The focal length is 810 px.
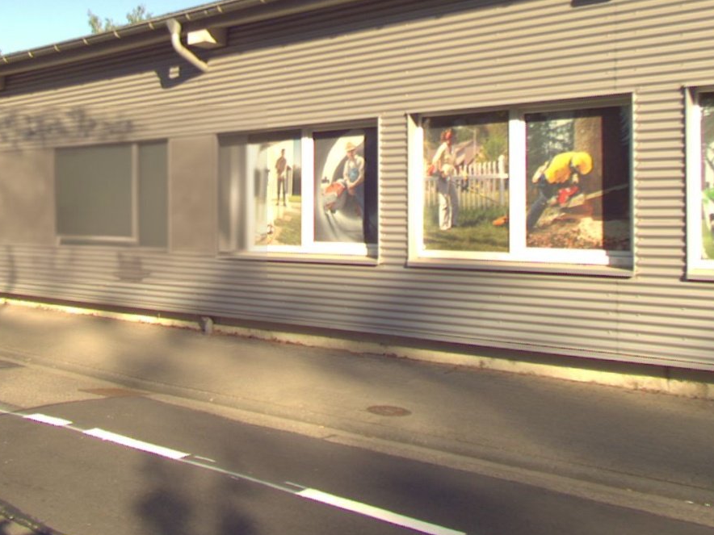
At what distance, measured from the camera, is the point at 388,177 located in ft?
26.8

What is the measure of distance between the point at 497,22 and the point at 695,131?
1934 mm

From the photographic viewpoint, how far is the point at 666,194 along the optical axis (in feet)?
22.1

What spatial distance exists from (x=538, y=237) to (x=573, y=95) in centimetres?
128

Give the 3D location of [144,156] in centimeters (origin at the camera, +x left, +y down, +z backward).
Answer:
(295, -150, -1091)

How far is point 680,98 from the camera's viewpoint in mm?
6655

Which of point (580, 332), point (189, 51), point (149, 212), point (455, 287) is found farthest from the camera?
point (149, 212)

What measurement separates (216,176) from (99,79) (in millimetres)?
2740

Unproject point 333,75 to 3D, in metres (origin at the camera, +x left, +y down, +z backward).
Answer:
(0.26, -1.99, -8.48)

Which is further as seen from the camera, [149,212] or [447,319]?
[149,212]

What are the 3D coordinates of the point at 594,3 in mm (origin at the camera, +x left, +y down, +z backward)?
(-1992, -2172, -6932)

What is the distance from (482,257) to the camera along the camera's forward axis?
7.81 m

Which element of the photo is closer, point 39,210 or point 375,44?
point 375,44

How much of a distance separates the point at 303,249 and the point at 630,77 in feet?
12.6

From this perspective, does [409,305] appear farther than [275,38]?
No

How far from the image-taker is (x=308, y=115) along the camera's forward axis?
8693 millimetres

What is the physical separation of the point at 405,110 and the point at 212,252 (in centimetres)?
303

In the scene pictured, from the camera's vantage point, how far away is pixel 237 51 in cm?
929

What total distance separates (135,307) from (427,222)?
174 inches

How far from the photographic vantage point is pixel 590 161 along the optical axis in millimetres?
7201

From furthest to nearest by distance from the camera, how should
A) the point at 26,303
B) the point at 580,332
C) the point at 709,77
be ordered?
the point at 26,303 > the point at 580,332 > the point at 709,77

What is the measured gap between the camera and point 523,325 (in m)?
7.47

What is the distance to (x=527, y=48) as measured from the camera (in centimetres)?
726
